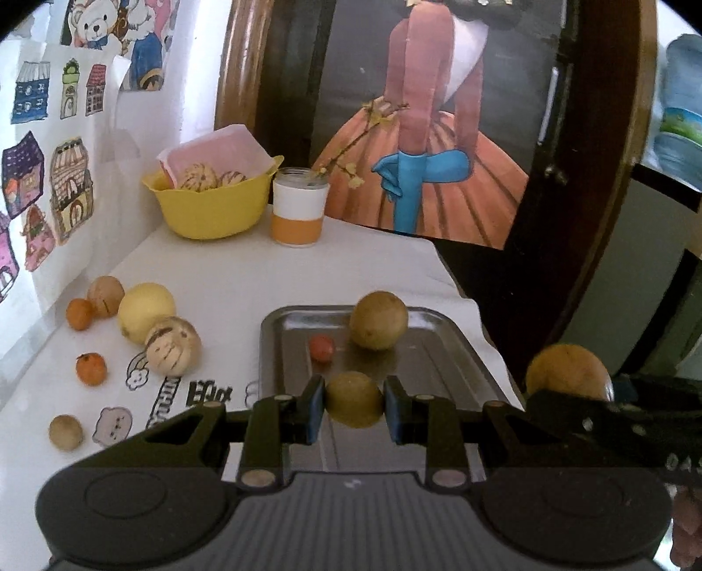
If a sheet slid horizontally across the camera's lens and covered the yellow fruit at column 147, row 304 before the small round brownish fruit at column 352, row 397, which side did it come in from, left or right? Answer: left
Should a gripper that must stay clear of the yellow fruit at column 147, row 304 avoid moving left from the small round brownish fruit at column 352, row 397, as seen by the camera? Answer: yes
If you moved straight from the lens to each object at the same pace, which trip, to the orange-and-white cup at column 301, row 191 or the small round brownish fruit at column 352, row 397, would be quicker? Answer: the small round brownish fruit
